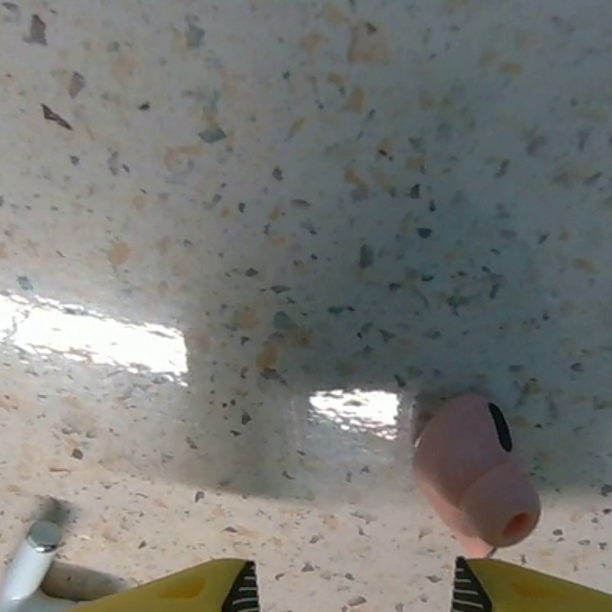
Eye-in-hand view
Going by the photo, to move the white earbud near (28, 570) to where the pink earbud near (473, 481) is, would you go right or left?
right
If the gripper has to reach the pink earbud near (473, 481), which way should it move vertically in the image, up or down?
up
